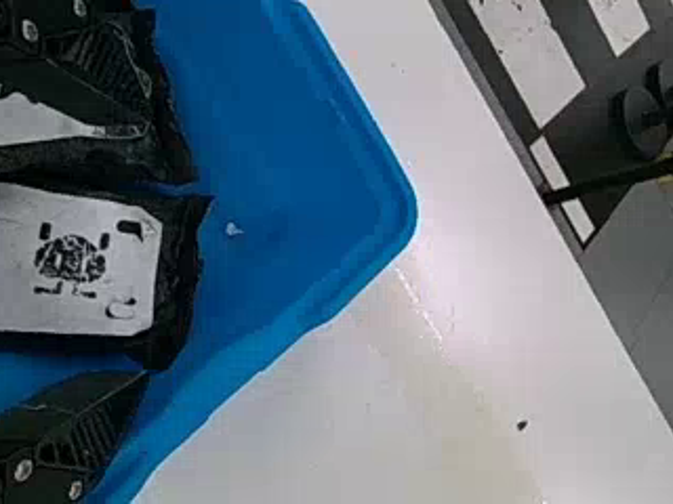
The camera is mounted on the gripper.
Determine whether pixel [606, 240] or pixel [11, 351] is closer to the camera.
Pixel [11, 351].
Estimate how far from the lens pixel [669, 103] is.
Approximately 82.9 inches.
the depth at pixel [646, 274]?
Approximately 73.7 inches.
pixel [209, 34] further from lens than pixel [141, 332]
Yes.
